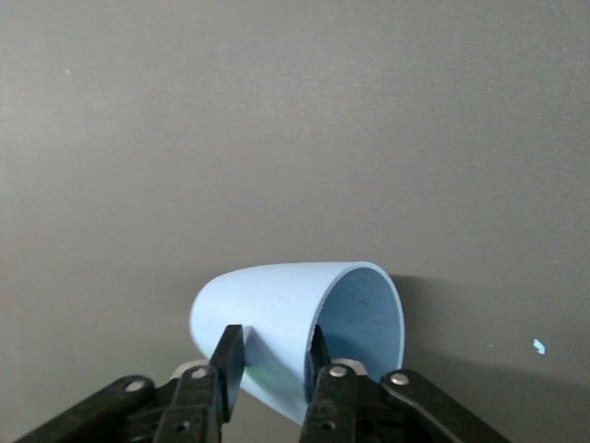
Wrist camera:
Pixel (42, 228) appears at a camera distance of 37.5 cm.
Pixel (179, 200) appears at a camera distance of 27.9 cm.
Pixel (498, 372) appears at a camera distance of 18.3 cm.
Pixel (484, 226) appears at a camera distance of 18.0 cm.
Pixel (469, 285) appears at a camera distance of 18.6 cm.
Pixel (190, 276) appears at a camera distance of 28.0 cm.
